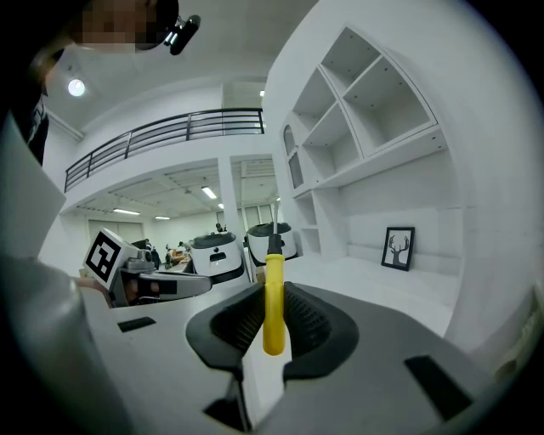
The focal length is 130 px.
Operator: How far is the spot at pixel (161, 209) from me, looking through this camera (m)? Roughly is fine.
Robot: ~3.90 m
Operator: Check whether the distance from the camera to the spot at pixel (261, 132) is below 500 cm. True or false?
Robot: True
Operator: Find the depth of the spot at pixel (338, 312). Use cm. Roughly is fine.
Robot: ~6 cm
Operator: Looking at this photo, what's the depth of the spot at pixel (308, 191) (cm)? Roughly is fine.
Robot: ~88 cm
